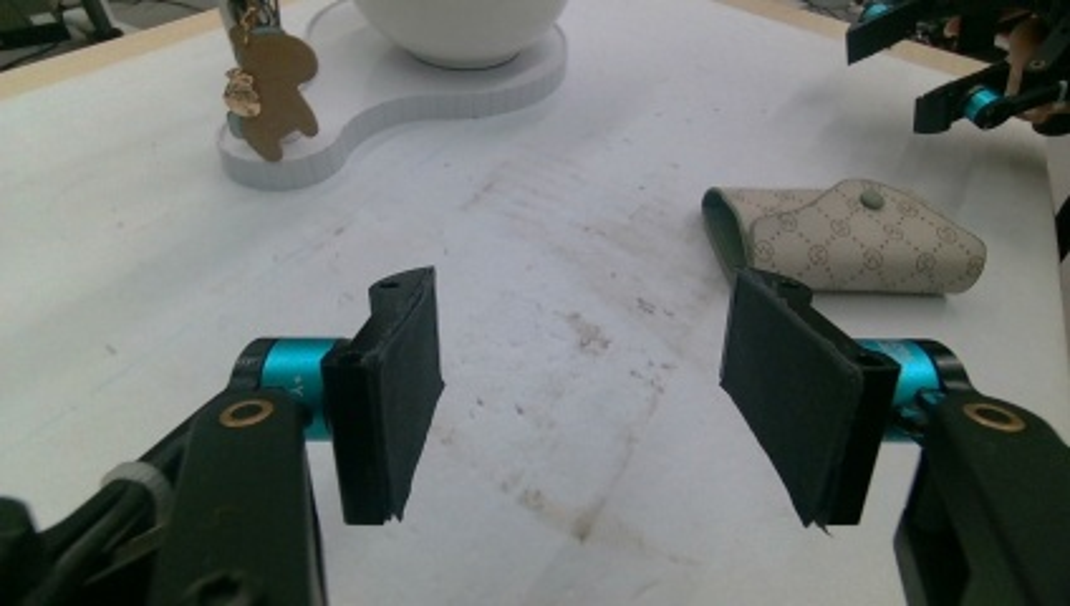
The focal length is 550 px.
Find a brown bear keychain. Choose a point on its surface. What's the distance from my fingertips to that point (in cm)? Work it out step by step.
Where the fingertips would meet: at (581, 339), depth: about 11.4 cm
Brown bear keychain: at (271, 94), depth: about 23.0 cm
Ahead = object depth - fingertip depth = 23.0 - 11.4 = 11.6 cm
Right of the fingertips: about -12.1 cm
Down from the fingertips: about -9.6 cm
Straight-line distance = sqrt(ahead^2 + right^2 + down^2) = sqrt(11.6^2 + (-12.1)^2 + (-9.6)^2) = 19.3 cm
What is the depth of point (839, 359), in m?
0.076
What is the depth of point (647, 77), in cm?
38.4
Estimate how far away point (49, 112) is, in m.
0.285
